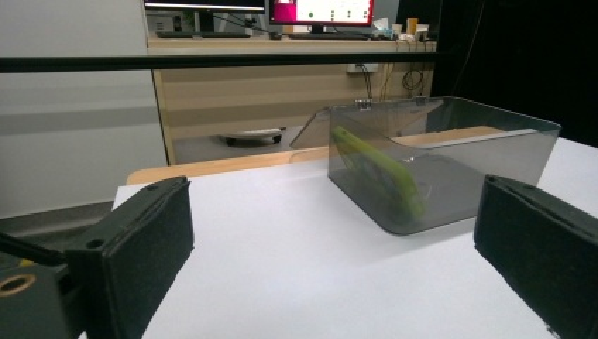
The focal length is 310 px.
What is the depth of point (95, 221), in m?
1.370
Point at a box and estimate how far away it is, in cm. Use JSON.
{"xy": [418, 149], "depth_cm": 27.4}
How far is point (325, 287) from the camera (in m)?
0.254
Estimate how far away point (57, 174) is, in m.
1.249
